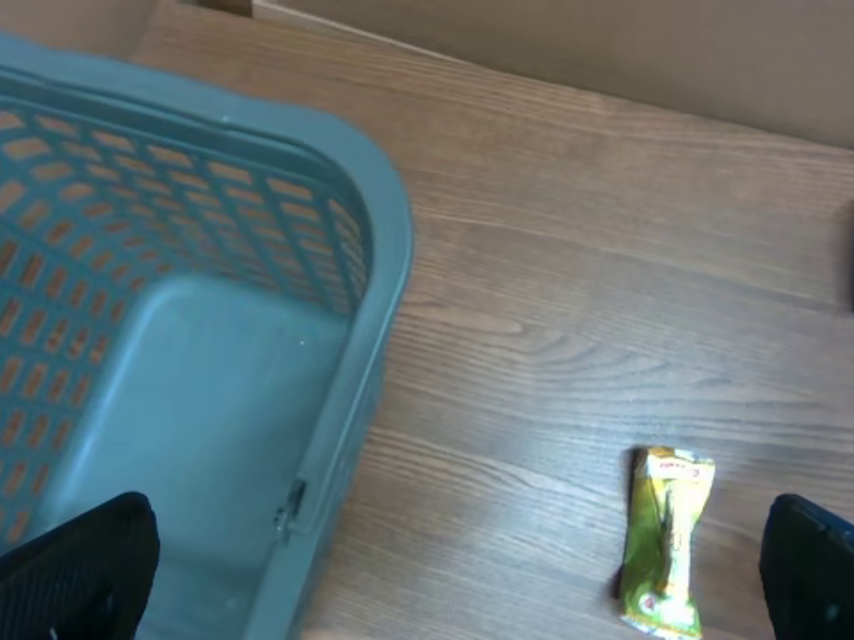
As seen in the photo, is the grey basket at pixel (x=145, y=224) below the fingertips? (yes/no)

no

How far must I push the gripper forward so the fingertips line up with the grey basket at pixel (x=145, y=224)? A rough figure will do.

13 inches

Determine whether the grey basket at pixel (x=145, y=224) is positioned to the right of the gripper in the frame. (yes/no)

no

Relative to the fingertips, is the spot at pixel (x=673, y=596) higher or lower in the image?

lower

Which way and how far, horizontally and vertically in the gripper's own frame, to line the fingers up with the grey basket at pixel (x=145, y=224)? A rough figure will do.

9 inches to the left; 2 inches down

